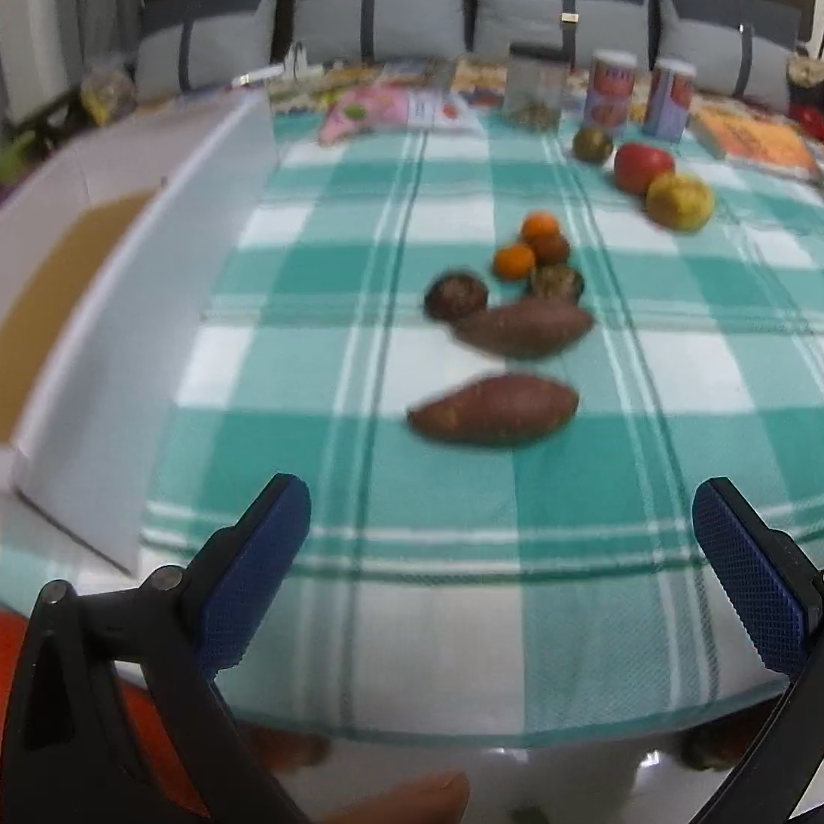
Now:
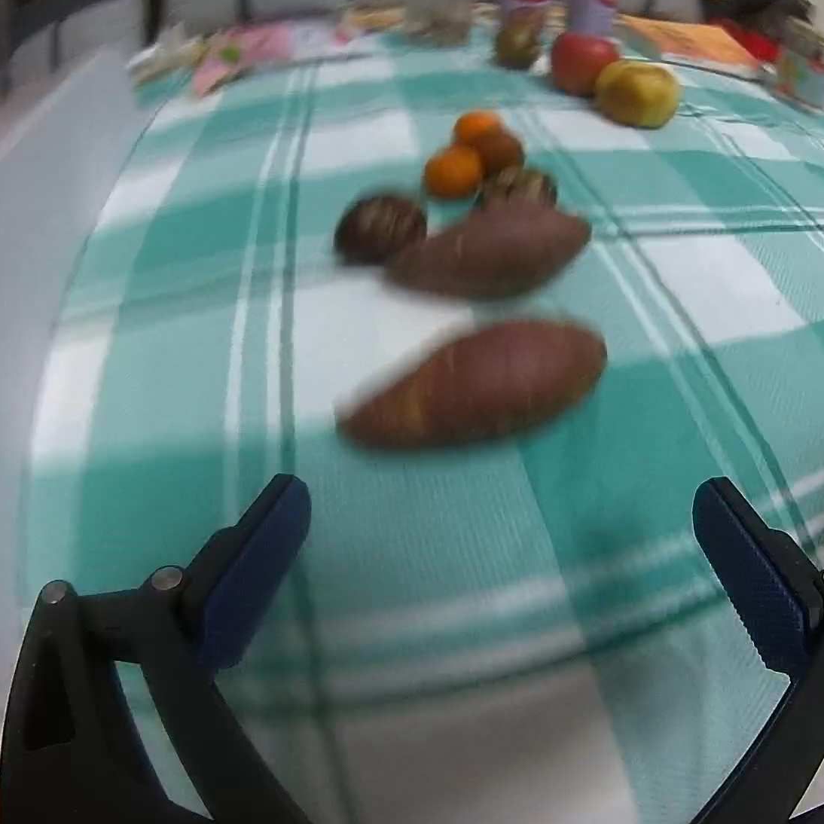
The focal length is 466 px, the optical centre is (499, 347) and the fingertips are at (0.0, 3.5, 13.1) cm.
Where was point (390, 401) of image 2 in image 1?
[440, 408]
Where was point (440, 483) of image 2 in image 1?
[460, 462]
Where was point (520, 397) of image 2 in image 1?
[514, 422]
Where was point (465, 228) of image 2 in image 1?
[509, 310]
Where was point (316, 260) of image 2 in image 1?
[409, 312]
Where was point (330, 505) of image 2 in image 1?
[389, 462]
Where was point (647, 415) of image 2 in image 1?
[601, 450]
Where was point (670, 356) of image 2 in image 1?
[631, 415]
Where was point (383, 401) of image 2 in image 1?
[435, 408]
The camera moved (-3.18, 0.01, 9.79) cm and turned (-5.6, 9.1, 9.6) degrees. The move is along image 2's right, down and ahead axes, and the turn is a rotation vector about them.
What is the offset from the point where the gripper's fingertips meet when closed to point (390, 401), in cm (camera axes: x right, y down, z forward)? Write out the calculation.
Match in image 1: (440, 408)
Lens distortion: small
With the camera's turn undone = (440, 408) rotated by (5.6, -9.1, -9.6) degrees = (371, 379)
Shift in y = 379 - 401 = -22 px
Pixels from centre = 379 - 347 = 32 px
Depth = (focal length * move down - pixels from centre * move ahead) / shift = (466 * 0.01 - 32 * 9.79) / (-22) = (4.66 - 313.28) / (-22) = -308.62 / (-22) = 14.0 cm
Right of the camera = (x - centre x) * depth / focal length = (390 - 499) * 14.0 / 466 = -3.3 cm
Down from the camera = (y - centre y) * depth / focal length = (401 - 347) * 14.0 / 466 = 1.6 cm
From the fingertips = (right, down, depth) - fingertips = (-3.3, 1.6, 14.0) - (0.0, 3.5, 13.1) = (-3.3, -1.9, 0.9) cm
Between the fingers? maybe
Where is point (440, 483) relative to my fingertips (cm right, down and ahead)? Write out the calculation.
Match in image 1: (460, 462)
Lens distortion: small
With the camera's turn undone = (460, 462) rotated by (5.6, -9.1, -9.6) degrees = (402, 428)
Shift in y = 428 - 483 = -55 px
Pixels from centre = 428 - 347 = 81 px
Depth = (focal length * move down - pixels from centre * move ahead) / shift = (466 * 0.01 - 81 * 9.79) / (-55) = (4.66 - 792.99) / (-55) = -788.33 / (-55) = 14.3 cm
Right of the camera ≈ -1.9 cm
Down from the camera ≈ 4.3 cm
From the fingertips = (right, down, depth) - fingertips = (-1.9, 4.3, 14.3) - (0.0, 3.5, 13.1) = (-1.9, 0.8, 1.2) cm
Between the fingers? maybe
